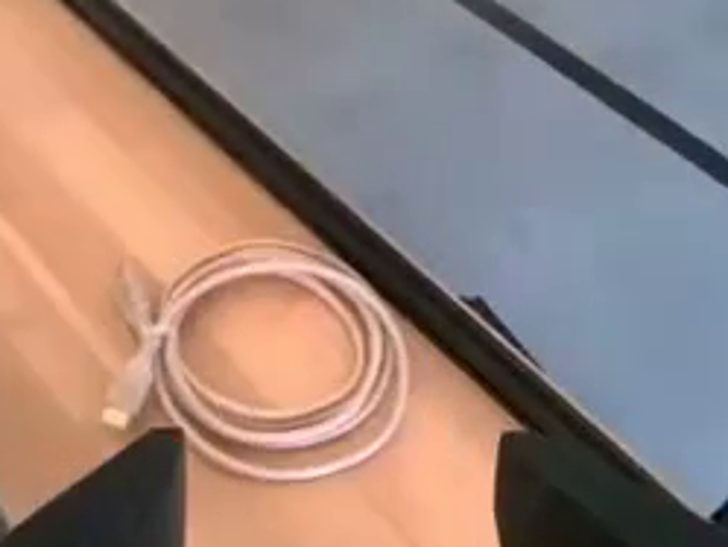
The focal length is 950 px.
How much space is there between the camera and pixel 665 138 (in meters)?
1.980

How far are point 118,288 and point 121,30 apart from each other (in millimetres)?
223

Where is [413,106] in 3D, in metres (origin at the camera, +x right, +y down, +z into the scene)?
(0.092, -0.331, 1.932)

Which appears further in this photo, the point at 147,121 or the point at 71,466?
the point at 147,121

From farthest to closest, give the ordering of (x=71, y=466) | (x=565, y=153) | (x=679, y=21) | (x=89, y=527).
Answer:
(x=679, y=21) > (x=565, y=153) > (x=71, y=466) > (x=89, y=527)

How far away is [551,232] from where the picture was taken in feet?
5.839

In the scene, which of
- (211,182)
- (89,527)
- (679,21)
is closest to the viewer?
(89,527)

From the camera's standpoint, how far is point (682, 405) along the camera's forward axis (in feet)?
5.222

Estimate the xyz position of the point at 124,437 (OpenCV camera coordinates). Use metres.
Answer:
(-0.131, 0.089, 0.503)

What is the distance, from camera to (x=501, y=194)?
1818 millimetres

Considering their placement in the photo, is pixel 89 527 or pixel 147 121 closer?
pixel 89 527

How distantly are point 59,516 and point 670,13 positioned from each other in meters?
2.341

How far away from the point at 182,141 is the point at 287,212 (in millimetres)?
92

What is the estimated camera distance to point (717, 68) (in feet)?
7.001

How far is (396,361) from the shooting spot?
555mm

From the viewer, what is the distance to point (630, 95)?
2.044 metres

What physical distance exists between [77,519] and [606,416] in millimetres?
1544

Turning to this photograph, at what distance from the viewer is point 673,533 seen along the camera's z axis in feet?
0.267

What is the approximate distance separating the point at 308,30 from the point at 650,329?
92.8 cm

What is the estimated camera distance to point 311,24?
2.046m

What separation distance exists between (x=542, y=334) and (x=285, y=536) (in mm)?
1200

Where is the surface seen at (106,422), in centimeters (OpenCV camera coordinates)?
(-13.8, 8.0, 49.4)

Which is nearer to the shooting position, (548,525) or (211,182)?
(548,525)
